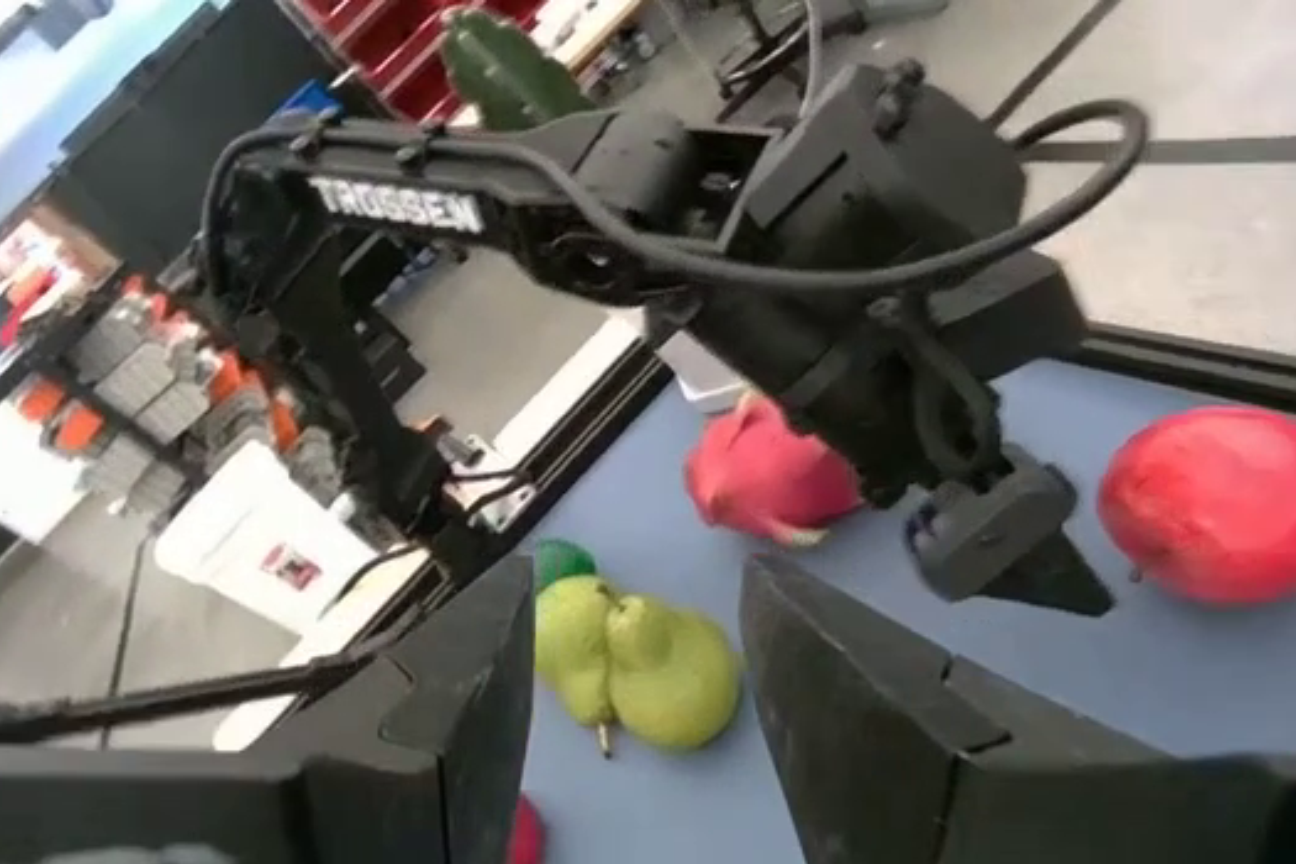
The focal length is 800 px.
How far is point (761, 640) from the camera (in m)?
0.10
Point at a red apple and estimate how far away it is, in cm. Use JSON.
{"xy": [1223, 490], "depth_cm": 31.4}
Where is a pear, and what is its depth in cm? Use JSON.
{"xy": [672, 657], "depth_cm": 44.6}
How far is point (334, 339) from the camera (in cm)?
52.7
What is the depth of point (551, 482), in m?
0.73
